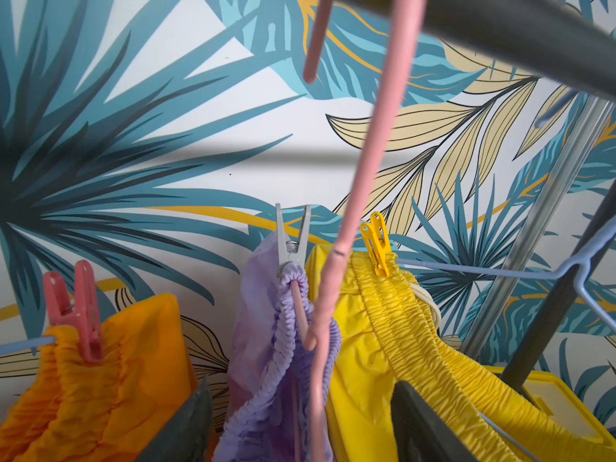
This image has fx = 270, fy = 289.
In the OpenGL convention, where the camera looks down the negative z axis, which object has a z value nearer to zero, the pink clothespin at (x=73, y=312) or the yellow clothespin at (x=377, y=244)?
The pink clothespin.
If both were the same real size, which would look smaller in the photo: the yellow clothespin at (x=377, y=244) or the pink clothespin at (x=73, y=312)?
The yellow clothespin.
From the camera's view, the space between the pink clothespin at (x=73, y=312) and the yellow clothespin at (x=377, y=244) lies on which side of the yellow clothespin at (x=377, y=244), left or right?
Left.
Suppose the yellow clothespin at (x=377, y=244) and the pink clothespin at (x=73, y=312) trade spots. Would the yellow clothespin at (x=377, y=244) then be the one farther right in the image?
No.
